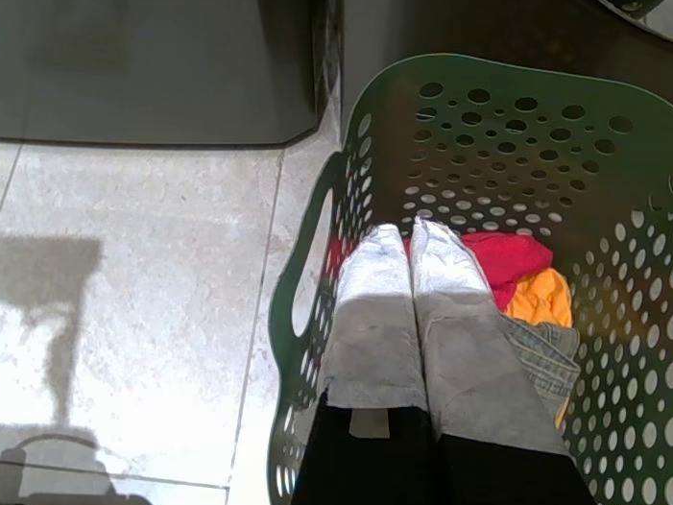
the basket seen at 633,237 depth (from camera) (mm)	522
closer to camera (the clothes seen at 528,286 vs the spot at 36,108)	clothes seen at 528,286
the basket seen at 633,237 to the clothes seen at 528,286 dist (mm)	127
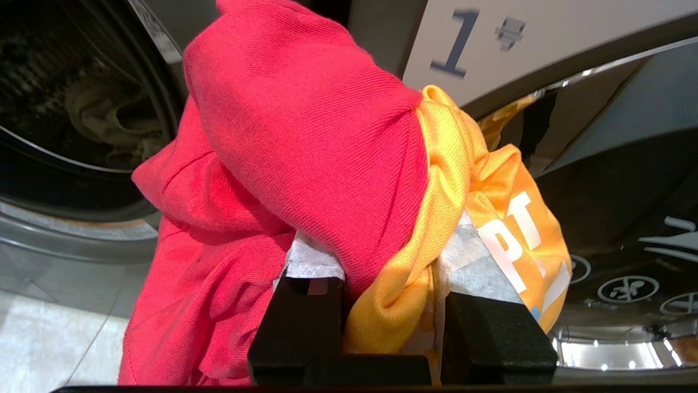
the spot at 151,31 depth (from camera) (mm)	274
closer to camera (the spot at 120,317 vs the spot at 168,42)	spot at 168,42
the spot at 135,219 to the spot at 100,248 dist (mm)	109
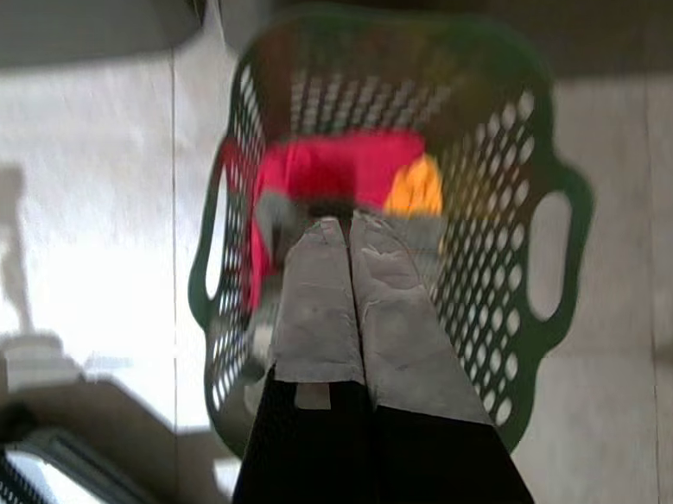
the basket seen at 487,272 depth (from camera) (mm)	560
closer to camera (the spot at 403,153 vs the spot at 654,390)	spot at 403,153
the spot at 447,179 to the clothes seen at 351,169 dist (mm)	118
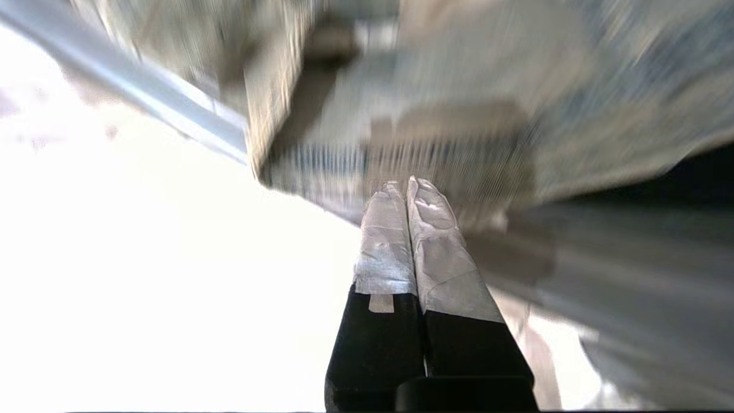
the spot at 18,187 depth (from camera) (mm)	614
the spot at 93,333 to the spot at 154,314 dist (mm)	96
